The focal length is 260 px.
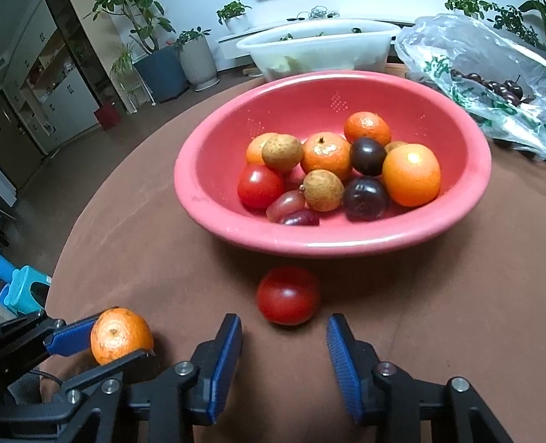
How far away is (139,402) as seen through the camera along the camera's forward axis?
0.058 m

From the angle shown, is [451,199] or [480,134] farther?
[480,134]

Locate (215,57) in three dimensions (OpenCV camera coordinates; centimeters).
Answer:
(-52.2, -150.9, 195.5)

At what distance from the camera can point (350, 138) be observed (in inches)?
7.20

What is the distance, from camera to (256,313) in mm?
136

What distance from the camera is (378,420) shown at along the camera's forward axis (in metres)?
0.054

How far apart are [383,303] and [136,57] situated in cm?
282.0

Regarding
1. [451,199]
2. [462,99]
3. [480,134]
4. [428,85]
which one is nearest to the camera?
[451,199]

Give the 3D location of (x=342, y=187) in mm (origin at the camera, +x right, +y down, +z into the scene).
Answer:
(44, -22, 158)

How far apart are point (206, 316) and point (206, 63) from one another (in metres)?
2.297

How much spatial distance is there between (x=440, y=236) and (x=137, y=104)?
310.9 cm

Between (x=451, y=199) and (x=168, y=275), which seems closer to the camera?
(x=451, y=199)

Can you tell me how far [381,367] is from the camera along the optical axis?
69 millimetres

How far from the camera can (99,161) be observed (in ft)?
5.939

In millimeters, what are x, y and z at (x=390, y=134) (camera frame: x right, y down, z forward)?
(88, -69, 174)

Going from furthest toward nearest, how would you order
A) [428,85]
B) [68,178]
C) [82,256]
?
[68,178] > [82,256] > [428,85]

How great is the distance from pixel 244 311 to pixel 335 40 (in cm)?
26.8

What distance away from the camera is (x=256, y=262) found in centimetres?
15.8

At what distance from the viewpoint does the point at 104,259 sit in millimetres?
205

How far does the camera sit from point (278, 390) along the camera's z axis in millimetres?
105

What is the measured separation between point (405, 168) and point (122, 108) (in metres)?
3.278

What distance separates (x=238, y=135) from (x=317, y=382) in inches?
7.18

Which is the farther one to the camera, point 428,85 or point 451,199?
point 428,85
